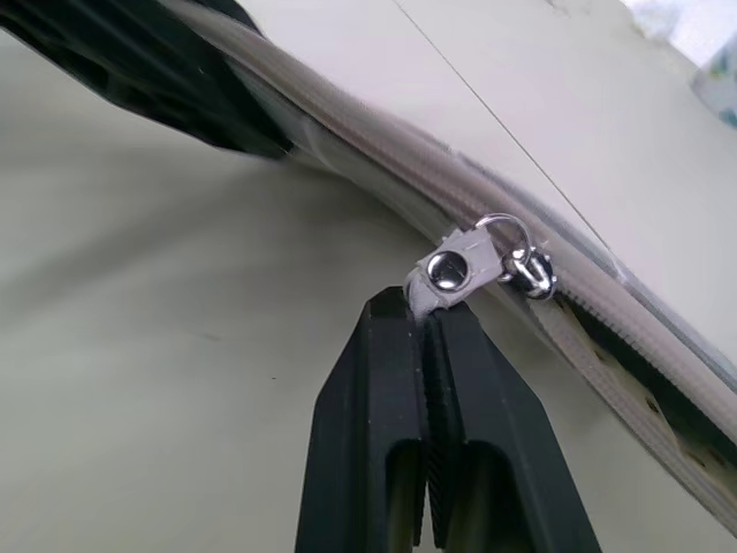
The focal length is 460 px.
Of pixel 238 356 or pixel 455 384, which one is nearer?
pixel 455 384

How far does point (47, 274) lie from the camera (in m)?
0.123

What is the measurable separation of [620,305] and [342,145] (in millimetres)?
57

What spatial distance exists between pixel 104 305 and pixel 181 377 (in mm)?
30

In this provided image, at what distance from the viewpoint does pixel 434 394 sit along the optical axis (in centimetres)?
6.7

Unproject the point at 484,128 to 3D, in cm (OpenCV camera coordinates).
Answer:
(7.2, -8.7, 26.9)

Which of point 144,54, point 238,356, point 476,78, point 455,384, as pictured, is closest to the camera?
point 455,384

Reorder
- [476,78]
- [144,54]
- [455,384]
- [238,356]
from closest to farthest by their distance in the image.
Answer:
[455,384], [144,54], [238,356], [476,78]

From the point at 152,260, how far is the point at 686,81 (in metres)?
0.553

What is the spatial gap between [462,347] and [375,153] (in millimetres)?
38

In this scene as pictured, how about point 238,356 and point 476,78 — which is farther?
point 476,78

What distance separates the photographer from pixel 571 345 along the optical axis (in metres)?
0.080

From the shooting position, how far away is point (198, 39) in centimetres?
9.2

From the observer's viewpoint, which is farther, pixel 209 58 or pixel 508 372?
pixel 209 58

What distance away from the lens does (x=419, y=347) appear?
0.245ft

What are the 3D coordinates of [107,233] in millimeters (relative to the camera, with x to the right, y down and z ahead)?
(-77, -13, 136)

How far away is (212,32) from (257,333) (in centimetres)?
7.7

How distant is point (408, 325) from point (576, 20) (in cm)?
51.9

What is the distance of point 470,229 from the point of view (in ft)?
0.271

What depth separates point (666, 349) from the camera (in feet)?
0.226

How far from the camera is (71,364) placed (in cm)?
11.1

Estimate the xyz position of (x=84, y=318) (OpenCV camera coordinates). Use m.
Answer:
(-0.074, 0.012, 0.119)

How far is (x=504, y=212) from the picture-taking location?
0.083 meters
